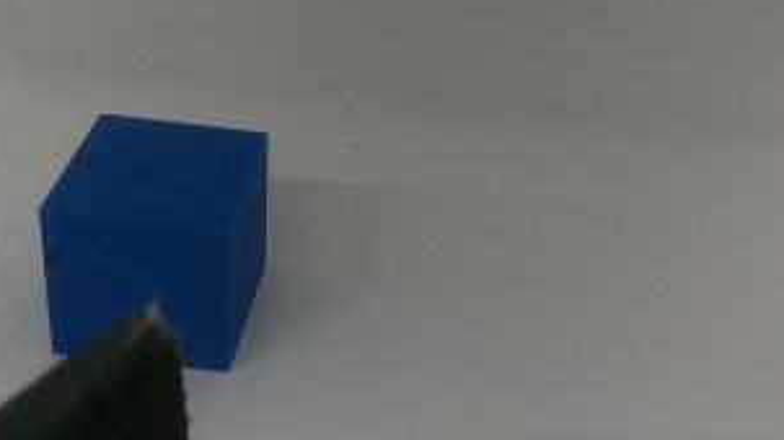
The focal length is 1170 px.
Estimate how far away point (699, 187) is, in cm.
46.2
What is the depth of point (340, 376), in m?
0.344
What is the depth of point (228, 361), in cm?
33.8
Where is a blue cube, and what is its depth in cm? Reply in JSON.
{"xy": [153, 236], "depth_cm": 31.4}
